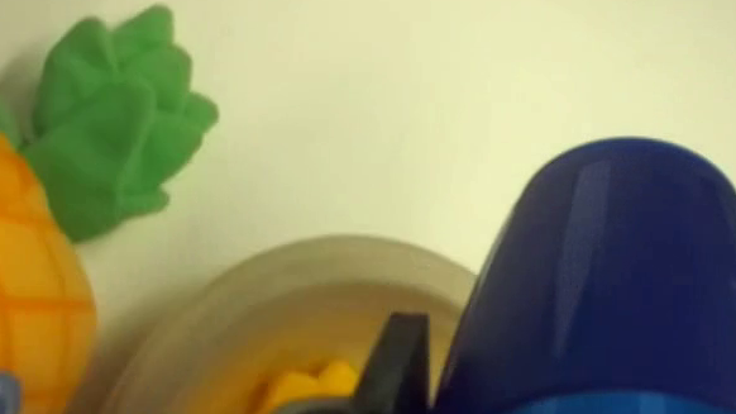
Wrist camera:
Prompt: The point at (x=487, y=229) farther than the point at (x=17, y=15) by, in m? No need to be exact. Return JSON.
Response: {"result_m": 0.05}

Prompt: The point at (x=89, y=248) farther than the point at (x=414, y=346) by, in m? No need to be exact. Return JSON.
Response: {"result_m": 0.12}

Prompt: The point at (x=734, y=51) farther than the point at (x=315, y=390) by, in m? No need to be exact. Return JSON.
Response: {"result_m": 0.16}

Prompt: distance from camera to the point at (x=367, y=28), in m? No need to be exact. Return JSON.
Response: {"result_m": 0.33}

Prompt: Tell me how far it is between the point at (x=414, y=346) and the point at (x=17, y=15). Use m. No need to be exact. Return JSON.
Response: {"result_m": 0.19}

